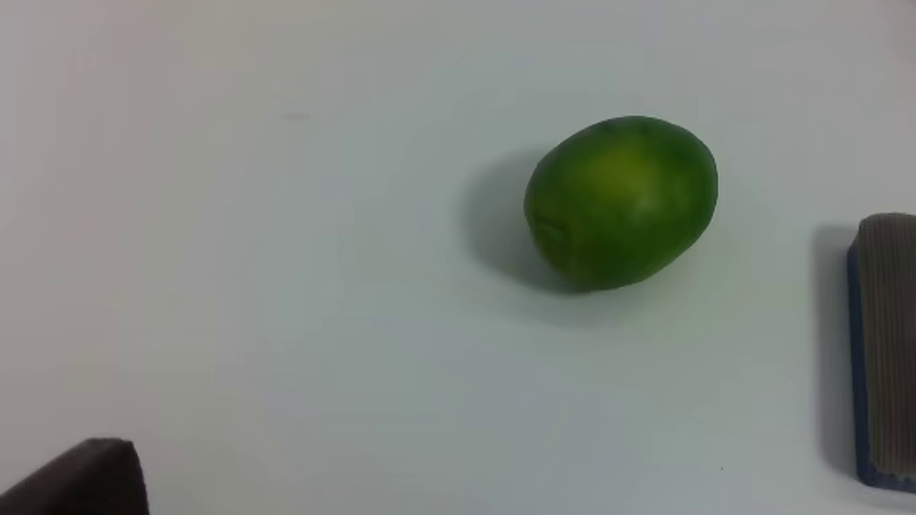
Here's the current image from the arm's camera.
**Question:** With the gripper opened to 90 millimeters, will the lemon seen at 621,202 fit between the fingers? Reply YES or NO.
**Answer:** YES

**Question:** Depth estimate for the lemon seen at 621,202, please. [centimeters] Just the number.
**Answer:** 28.1

